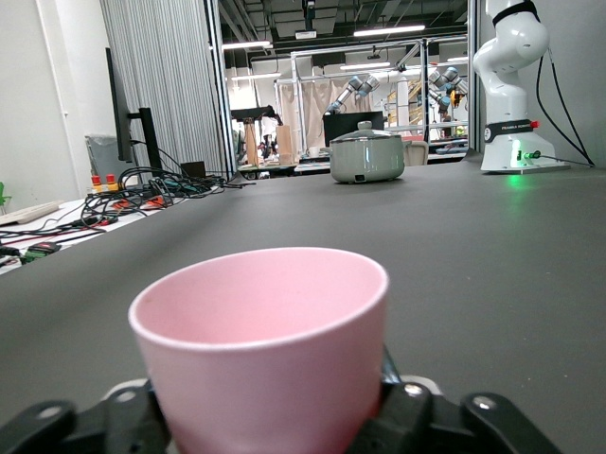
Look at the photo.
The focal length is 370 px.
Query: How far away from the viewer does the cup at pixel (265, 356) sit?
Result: 3 in or so.
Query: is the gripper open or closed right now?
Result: It looks at least partly open, with its fingers spread apart around the pink cup.
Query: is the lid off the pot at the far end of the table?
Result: No, the pot has its lid on.
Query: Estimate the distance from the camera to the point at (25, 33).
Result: It's about 88 in away.
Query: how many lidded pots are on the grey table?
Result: Just one.
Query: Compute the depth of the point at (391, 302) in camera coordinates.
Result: Looks like 11 in.
